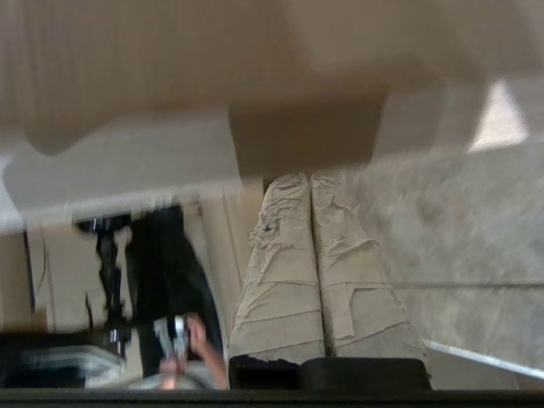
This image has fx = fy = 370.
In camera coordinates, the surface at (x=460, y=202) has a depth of 0.285 metres.
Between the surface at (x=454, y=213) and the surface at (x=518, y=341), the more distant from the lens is the surface at (x=454, y=213).
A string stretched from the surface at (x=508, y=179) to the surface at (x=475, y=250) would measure 0.065 metres.
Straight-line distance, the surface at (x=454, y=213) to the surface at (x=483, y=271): 0.050 metres.
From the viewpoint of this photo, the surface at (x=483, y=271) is 0.273 metres away.
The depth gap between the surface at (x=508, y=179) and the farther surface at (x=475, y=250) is 0.039 metres.
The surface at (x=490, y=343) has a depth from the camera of 0.278 metres.
